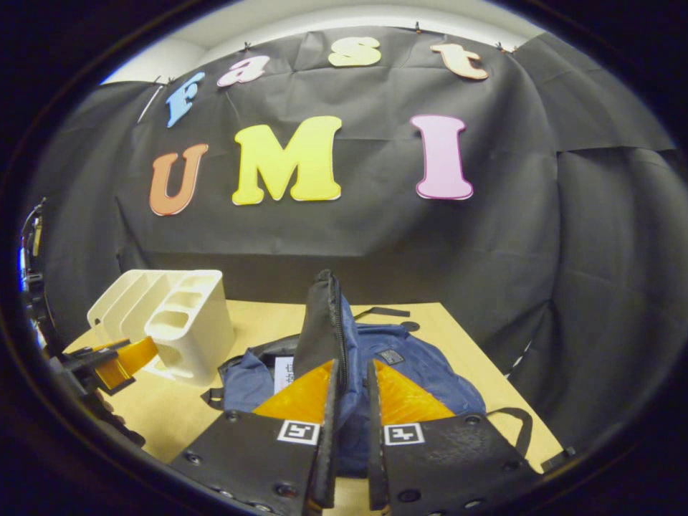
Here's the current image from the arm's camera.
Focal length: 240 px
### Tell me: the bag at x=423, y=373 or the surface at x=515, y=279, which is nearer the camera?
bag at x=423, y=373

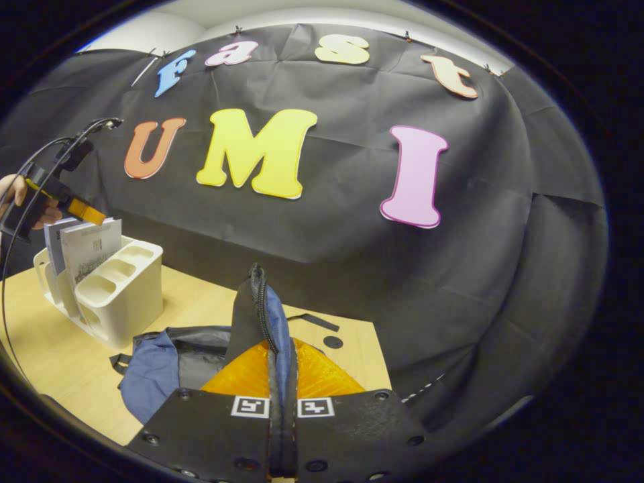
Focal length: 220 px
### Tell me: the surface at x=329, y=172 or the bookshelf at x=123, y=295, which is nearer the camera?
bookshelf at x=123, y=295

